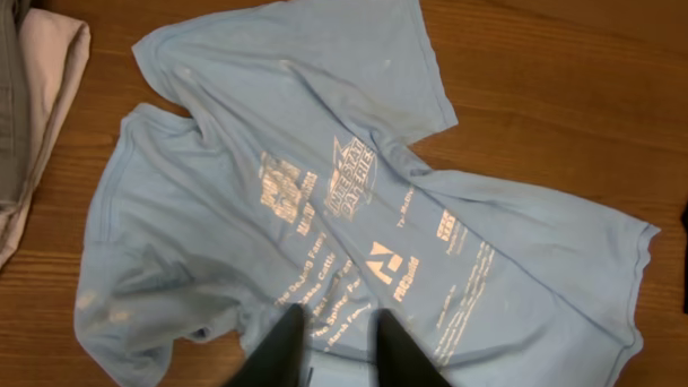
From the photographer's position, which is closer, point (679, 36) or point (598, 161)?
point (598, 161)

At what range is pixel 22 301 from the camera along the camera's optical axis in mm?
343

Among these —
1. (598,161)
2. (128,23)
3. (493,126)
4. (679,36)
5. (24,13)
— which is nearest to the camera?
(24,13)

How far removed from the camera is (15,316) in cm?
34.0

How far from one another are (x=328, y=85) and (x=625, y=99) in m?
0.466

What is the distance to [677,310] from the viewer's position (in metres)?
0.540

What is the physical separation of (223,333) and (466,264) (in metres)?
0.296

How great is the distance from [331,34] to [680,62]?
58.5 centimetres

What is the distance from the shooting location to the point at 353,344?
0.413m

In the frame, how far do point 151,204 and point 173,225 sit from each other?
31mm

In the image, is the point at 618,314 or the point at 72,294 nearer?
the point at 72,294

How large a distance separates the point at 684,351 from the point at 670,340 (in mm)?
29

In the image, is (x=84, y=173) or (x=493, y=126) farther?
(x=493, y=126)

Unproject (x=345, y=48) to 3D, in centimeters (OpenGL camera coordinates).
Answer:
(0.1, 17.8, -45.0)

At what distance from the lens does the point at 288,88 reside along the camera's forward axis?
1.402ft

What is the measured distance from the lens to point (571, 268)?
0.500 meters

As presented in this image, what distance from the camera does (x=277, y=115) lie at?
42.0cm

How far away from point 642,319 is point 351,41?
0.562 m

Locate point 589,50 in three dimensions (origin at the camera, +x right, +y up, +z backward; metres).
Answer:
(0.370, 0.216, -0.549)

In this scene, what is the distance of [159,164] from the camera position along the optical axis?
37.9cm

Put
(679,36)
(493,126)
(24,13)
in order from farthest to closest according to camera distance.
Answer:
(679,36) > (493,126) > (24,13)

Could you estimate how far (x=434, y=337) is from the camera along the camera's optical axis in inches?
17.28

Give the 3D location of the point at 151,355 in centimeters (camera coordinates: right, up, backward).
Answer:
(-19.2, -16.2, -36.4)
